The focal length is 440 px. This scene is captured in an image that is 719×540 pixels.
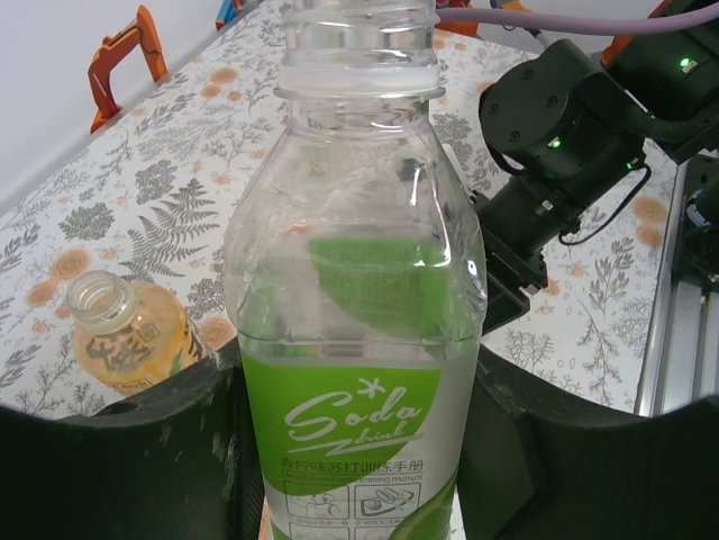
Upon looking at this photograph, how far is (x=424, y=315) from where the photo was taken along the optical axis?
0.09m

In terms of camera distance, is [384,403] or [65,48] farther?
[65,48]

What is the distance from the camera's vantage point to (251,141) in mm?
584

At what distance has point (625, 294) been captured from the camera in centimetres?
45.1

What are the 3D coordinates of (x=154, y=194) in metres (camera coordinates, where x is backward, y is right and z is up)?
(-0.537, -0.246, 0.094)

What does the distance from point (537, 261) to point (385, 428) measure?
301 millimetres

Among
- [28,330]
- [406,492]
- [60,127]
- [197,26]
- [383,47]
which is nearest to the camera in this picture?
[383,47]

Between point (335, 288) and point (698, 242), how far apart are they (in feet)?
1.75

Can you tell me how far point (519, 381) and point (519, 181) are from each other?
10.57 inches

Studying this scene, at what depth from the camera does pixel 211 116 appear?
2.017ft

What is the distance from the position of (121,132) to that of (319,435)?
25.02 inches

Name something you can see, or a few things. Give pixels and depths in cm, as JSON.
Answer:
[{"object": "amber bottle", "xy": [126, 338], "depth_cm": 23.5}, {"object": "green-labelled bottle", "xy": [357, 326], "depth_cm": 8.8}]

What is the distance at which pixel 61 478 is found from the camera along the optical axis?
4.4 cm

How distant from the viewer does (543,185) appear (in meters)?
0.32

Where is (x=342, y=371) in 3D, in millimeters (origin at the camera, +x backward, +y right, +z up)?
(-90, -3, -20)

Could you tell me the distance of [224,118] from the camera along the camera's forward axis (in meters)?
0.61

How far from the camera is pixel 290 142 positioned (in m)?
0.09

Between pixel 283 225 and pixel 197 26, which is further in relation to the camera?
pixel 197 26
